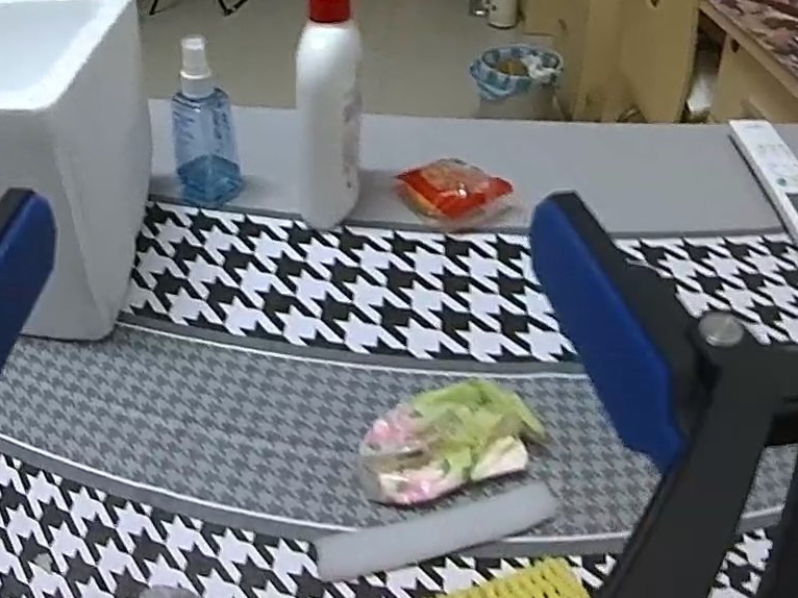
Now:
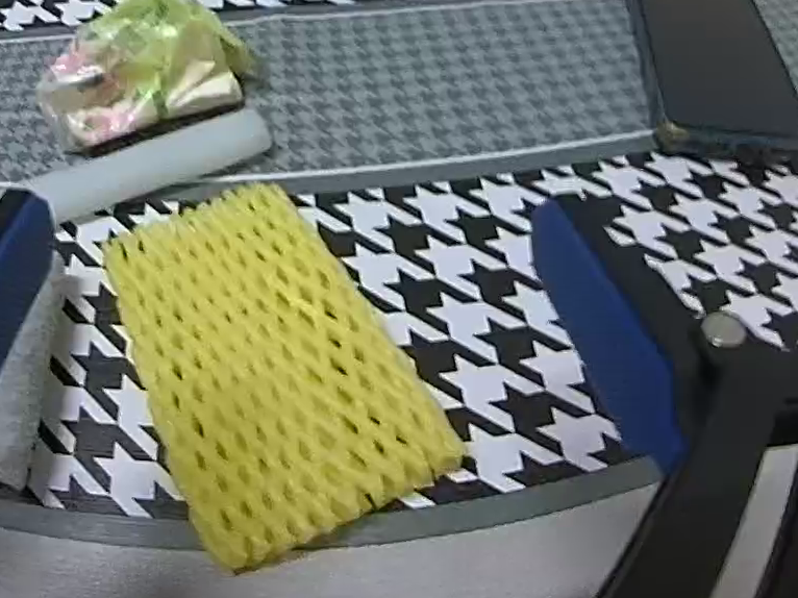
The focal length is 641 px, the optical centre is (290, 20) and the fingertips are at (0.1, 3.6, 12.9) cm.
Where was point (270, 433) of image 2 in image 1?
out of view
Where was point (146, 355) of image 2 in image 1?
out of view
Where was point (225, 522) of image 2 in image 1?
out of view
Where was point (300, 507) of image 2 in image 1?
out of view
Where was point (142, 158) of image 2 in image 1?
[447, 523]
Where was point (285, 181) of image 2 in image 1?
[560, 544]
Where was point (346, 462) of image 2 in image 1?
out of view
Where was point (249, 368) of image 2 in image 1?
out of view
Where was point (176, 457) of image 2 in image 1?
out of view
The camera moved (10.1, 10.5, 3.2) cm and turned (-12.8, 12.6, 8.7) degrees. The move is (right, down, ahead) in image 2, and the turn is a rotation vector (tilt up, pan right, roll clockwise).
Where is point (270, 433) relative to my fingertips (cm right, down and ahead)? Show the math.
Match in image 1: out of view, so can't triangulate
Estimated depth ≈ 13.7 cm
Right of the camera ≈ -0.5 cm
Down from the camera ≈ 10.4 cm
From the fingertips = (right, down, depth) - fingertips = (-0.5, 10.4, 13.7) - (0.1, 3.6, 12.9) = (-0.6, 6.8, 0.8) cm
Would the fingertips close on that exact spot? no
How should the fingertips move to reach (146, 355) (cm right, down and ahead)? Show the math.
Match in image 1: out of view, so can't triangulate
Estimated depth ≈ 16.0 cm
Right of the camera ≈ -4.1 cm
Down from the camera ≈ 9.5 cm
From the fingertips = (right, down, depth) - fingertips = (-4.1, 9.5, 16.0) - (0.1, 3.6, 12.9) = (-4.2, 5.9, 3.1) cm
Would the fingertips close on that exact spot? no
